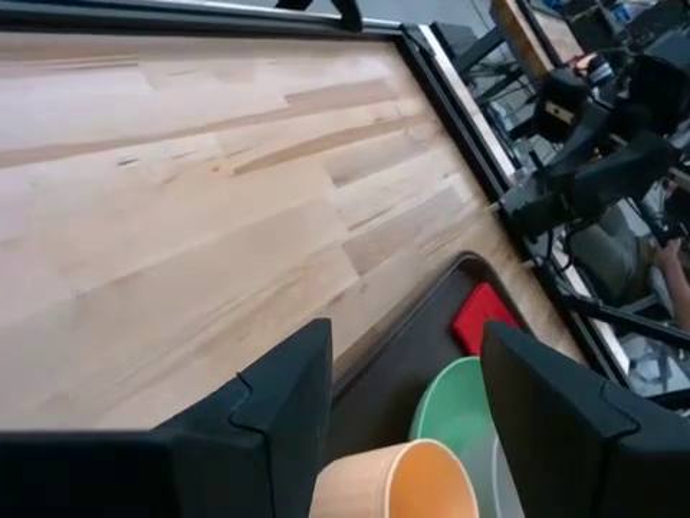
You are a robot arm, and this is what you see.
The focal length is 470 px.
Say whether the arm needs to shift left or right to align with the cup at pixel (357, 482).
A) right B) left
B

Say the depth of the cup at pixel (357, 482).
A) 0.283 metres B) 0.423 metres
A

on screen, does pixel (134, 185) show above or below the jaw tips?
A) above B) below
A

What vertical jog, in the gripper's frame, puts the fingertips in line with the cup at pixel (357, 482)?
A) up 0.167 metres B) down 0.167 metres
B

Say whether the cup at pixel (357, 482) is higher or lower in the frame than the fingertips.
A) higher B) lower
B

